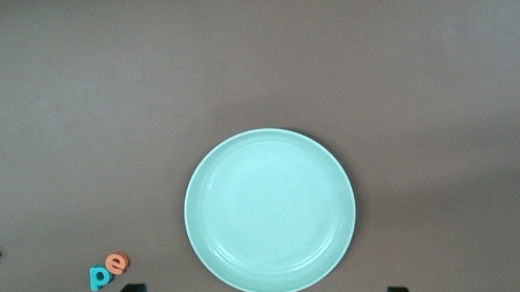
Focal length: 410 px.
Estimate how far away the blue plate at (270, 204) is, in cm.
48.0
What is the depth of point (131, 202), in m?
0.50
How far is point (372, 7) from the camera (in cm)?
46.7
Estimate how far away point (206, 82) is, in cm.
48.0
